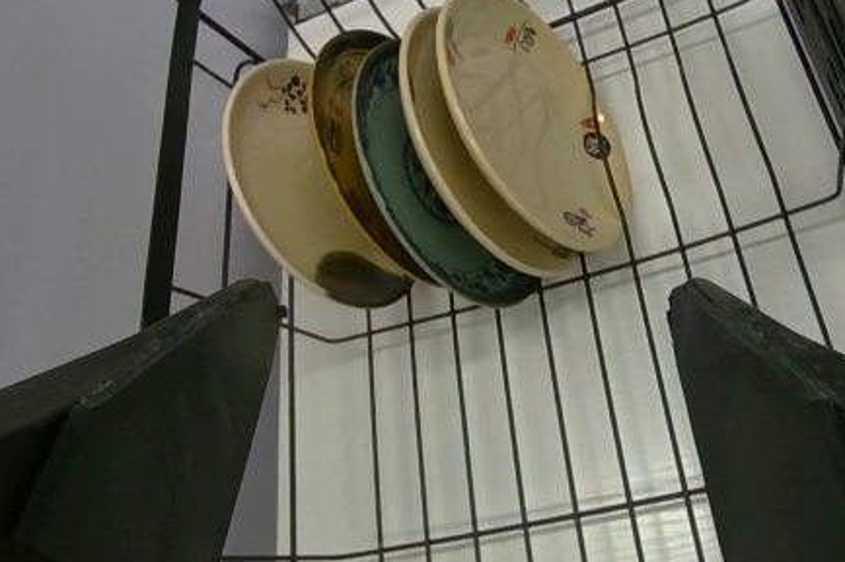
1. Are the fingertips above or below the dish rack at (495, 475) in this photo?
Above
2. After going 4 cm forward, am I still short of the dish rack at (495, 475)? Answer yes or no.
Yes
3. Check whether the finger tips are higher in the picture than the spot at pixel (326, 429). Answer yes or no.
Yes
